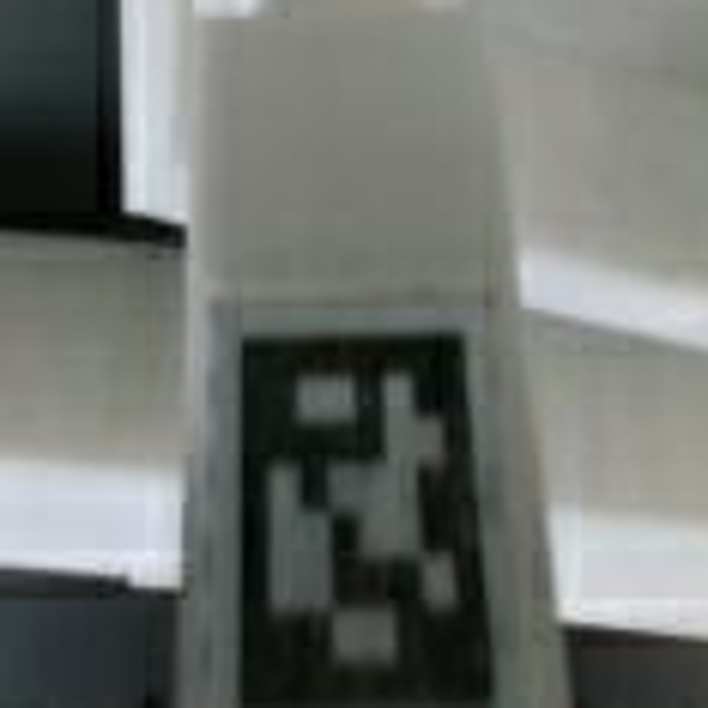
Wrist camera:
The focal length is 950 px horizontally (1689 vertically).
How far away from the viewer does point <245, 63> sit? No need to be exact.
roughly 0.09 m
Point <650, 39> is how far from point <638, 287>? No need to be exact.
roughly 0.02 m
Camera-to-point <650, 39> range? No need to be exact.
roughly 0.16 m
Say the depth of point <638, 287>. No need to be exact.
roughly 0.16 m
how far away is point <93, 493> from the camera in this shot
No need to be exact.
roughly 0.17 m
Calculate the distance from point <571, 239> to point <602, 317>. No need to be exact.
roughly 0.01 m
At what distance from the camera does point <571, 239> appear? No need to be exact.
roughly 0.16 m
What distance is point <596, 487> from the camera at? No need to be exact.
roughly 0.17 m
